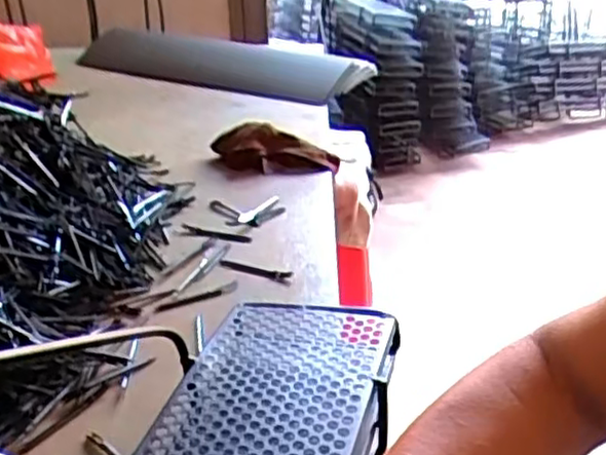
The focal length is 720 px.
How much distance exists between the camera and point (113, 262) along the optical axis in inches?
31.06

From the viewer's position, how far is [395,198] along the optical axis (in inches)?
81.54

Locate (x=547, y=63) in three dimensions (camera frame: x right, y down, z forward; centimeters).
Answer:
(90.3, -60.4, 267.3)

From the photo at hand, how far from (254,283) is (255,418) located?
302 mm

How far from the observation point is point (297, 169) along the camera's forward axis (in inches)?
40.23

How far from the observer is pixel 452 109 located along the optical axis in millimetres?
2216

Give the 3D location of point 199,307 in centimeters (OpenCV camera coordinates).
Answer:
(-10.9, 8.5, 75.6)

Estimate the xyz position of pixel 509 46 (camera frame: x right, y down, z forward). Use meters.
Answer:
(0.732, -0.638, 2.567)

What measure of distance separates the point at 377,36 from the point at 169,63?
2.376ft

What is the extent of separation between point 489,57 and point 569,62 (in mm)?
468

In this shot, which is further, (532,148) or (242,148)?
(532,148)

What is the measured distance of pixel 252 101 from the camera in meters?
1.220

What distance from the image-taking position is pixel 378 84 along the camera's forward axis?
6.403 ft

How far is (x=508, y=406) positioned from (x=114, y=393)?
0.402 metres

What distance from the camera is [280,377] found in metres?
0.531

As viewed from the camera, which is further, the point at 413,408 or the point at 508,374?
the point at 413,408

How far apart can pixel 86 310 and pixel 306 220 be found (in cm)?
30.0

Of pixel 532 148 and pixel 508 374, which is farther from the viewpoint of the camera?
pixel 532 148

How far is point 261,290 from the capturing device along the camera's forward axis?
2.576ft

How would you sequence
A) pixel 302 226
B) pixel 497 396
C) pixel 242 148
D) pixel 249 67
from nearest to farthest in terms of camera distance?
pixel 497 396, pixel 302 226, pixel 242 148, pixel 249 67

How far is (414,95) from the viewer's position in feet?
6.915

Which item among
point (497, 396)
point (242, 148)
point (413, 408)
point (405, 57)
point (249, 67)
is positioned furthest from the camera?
point (413, 408)

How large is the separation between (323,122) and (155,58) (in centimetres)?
35.4
